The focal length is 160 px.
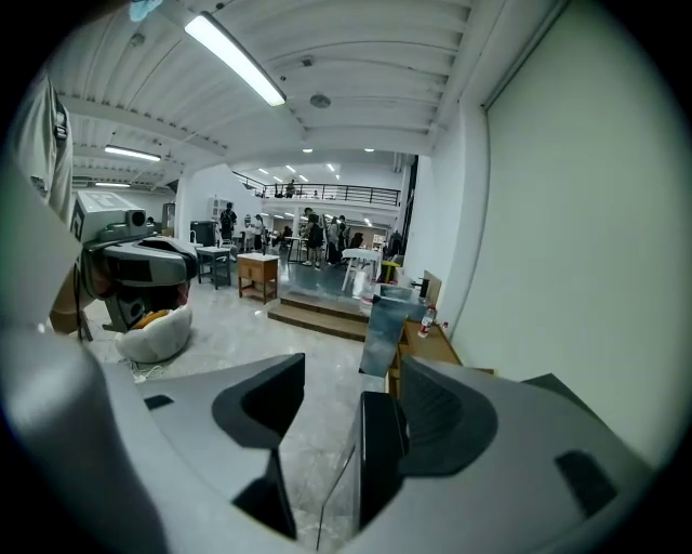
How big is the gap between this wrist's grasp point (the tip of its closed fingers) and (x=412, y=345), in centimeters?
99.0

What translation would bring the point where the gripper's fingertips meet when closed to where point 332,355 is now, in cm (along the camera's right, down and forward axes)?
(-20.0, 81.5, 161.4)

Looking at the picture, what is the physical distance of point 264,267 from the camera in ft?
8.117

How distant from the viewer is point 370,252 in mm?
2768

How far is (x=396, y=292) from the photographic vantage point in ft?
5.510

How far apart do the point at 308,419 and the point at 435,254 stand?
1.822 m

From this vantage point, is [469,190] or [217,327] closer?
[469,190]

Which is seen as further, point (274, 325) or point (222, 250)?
point (222, 250)

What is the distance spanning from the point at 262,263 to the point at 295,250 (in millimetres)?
2775

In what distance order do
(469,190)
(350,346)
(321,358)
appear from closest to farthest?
(469,190)
(321,358)
(350,346)

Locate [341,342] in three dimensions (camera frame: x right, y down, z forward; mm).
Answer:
(-125, 822, 1990)

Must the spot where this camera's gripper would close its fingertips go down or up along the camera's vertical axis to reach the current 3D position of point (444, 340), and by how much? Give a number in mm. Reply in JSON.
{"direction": "down", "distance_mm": 388}

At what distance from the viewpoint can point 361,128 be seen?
1.957 meters

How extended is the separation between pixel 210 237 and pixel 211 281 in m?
1.411

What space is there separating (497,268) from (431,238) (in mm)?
988

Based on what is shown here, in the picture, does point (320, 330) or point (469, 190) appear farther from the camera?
point (320, 330)

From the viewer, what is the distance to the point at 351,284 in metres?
3.451

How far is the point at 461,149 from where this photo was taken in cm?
99.5

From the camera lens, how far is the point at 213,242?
12.013ft

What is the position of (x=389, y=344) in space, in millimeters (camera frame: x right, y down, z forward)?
(340, 589, 1361)

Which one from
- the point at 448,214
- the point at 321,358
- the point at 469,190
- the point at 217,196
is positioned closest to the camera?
the point at 469,190

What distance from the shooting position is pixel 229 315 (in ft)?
6.716

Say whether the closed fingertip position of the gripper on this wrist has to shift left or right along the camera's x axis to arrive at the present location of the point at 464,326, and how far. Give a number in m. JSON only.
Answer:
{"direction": "right", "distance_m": 0.875}

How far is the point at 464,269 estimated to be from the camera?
1109 millimetres

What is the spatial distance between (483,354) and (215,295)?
373.2 centimetres

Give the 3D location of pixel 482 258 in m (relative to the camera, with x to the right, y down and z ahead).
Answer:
(0.953, -0.142, 0.996)

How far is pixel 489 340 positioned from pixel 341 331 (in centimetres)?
166.0
